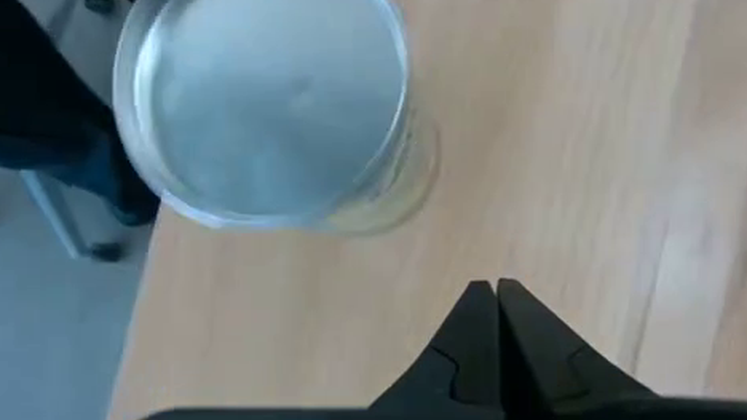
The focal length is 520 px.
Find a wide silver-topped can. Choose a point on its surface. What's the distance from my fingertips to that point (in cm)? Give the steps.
Where the fingertips would meet: at (484, 307), depth ≈ 10.9 cm
Wide silver-topped can: at (275, 136), depth ≈ 11.8 cm
Ahead = object depth − fingertip depth = 11.8 − 10.9 = 0.9 cm
Right of the fingertips ≈ -4.7 cm
Down from the fingertips ≈ -3.7 cm
Straight-line distance = √(ahead² + right² + down²) = √(0.9² + (-4.7)² + (-3.7)²) = 6.0 cm
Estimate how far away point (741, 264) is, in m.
0.334
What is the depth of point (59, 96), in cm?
66.1
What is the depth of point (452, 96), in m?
0.206
